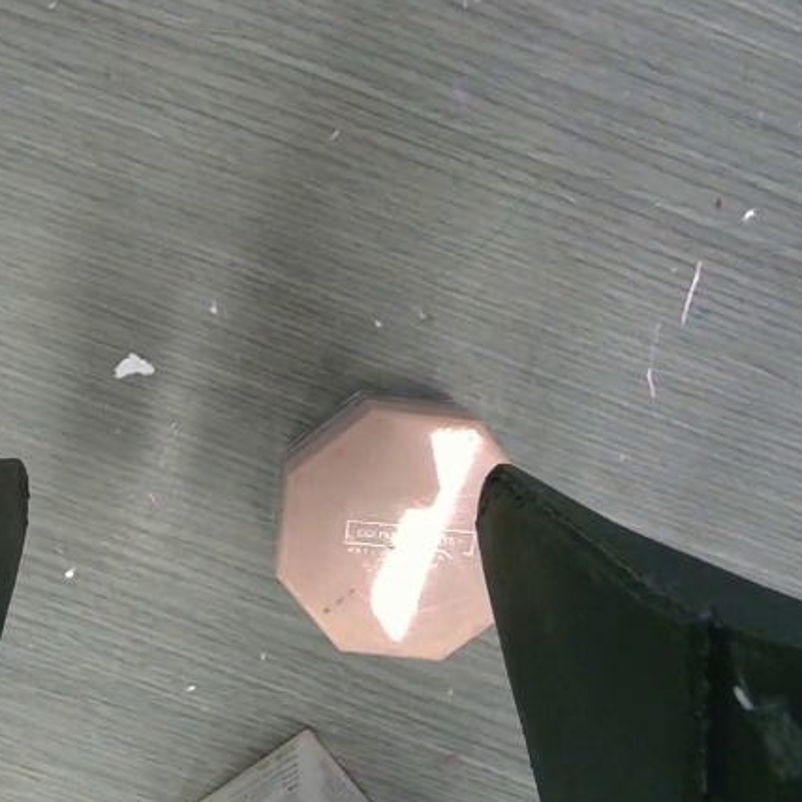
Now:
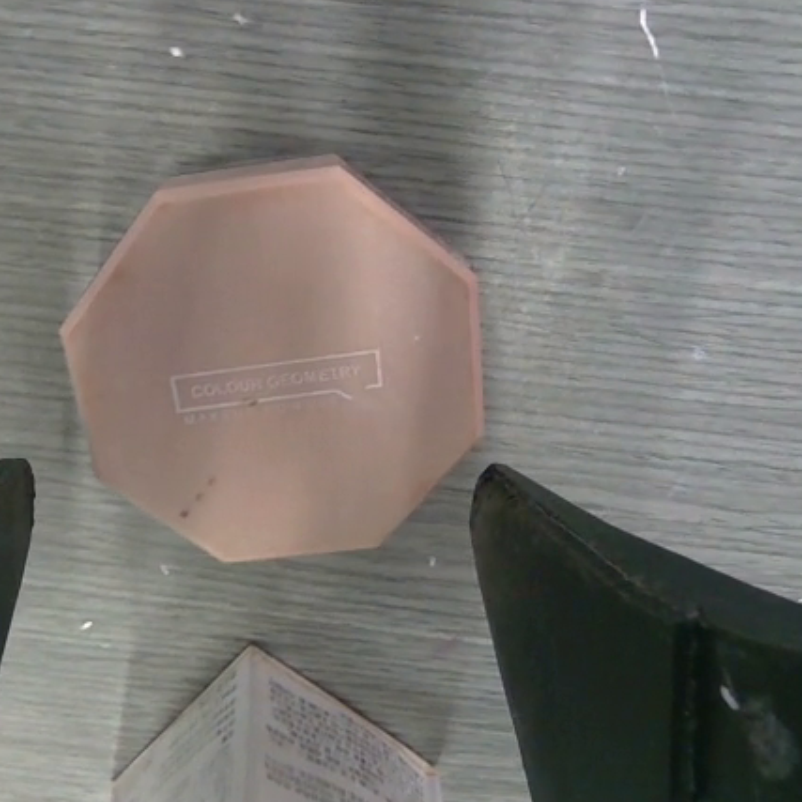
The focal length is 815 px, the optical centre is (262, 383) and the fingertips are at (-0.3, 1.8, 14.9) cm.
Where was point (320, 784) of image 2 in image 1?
out of view
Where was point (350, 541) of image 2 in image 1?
[425, 653]
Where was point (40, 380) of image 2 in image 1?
[228, 503]
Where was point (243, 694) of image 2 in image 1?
[304, 760]
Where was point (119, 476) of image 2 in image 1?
[292, 577]
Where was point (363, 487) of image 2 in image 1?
[442, 618]
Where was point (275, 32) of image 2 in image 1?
[439, 328]
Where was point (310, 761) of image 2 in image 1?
out of view
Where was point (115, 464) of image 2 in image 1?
[292, 569]
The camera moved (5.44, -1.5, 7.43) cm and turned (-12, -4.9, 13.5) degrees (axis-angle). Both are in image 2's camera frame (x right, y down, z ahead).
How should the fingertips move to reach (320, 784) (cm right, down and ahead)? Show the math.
In image 1: out of view, so can't triangulate
Depth ≈ 15.7 cm
Right of the camera = (x - centre x) · depth / focal length = (320 - 262) · 15.7 / 815 = 1.1 cm
Down from the camera = (y - centre y) · depth / focal length = (784 - 383) · 15.7 / 815 = 7.7 cm
Offset = (right, down, depth) - fingertips = (1.1, 7.7, 15.7) - (-0.3, 1.8, 14.9) = (1.4, 5.9, 0.8) cm
Is that point where the fingertips would close? no
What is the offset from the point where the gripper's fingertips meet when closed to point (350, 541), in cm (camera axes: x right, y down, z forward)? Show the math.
In image 1: (425, 653)
Lens distortion: small
Without the rotation = (425, 653) rotated by (12, 4.9, -13.5) degrees = (529, 427)
Parallax in x = 529 - 350 = 179 px
Pixels from centre = 529 - 262 = 267 px
Depth = (focal length · move right - pixels from centre · move ahead) / parallax = (815 · 5.44 - 267 · 7.43) / 179 = (4433.6 - 1983.81) / 179 = 2449.79 / 179 = 13.7 cm
Right of the camera = (x - centre x) · depth / focal length = (350 - 262) · 13.7 / 815 = 1.5 cm
Down from the camera = (y - centre y) · depth / focal length = (541 - 383) · 13.7 / 815 = 2.7 cm
Offset = (right, down, depth) - fingertips = (1.5, 2.7, 13.7) - (-0.3, 1.8, 14.9) = (1.8, 0.9, -1.2) cm
Is that point where the fingertips would close? yes
